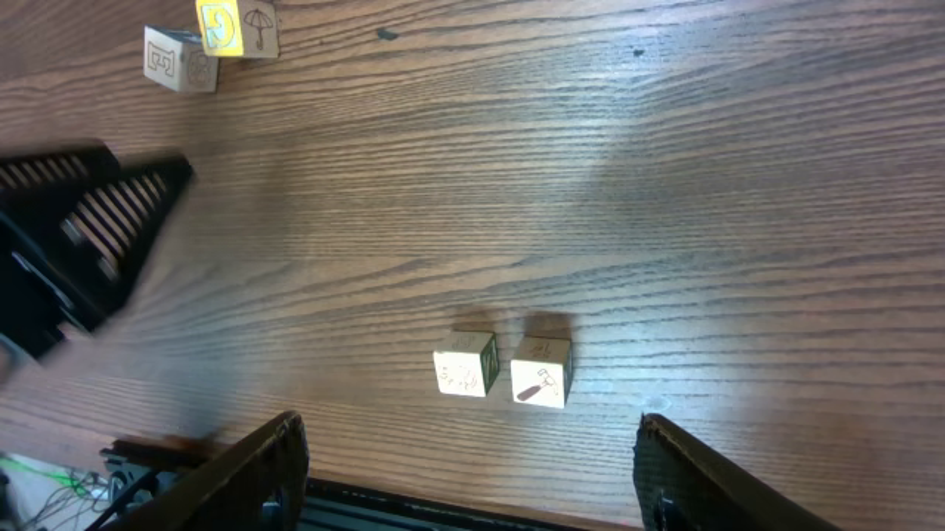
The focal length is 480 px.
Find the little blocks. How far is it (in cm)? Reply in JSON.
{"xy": [465, 366], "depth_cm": 28.7}
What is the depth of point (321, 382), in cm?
38.1
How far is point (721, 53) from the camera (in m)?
0.214
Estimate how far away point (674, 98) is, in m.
0.227
